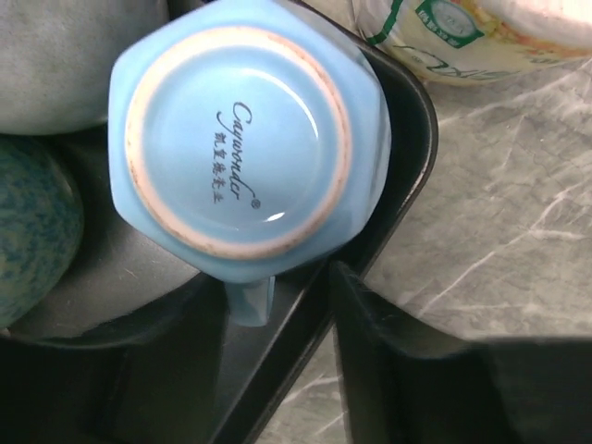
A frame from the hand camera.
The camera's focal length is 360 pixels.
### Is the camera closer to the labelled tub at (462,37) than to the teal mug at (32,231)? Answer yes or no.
Yes

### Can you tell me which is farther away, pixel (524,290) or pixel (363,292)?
Pixel (524,290)

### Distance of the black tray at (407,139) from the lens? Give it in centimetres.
16.9 centimeters

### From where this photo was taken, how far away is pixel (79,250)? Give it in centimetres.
19.7 centimeters

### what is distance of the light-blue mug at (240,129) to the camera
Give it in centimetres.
7.5 centimeters

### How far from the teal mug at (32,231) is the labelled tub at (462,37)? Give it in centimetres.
16.9 centimeters

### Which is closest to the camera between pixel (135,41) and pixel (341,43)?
Pixel (341,43)

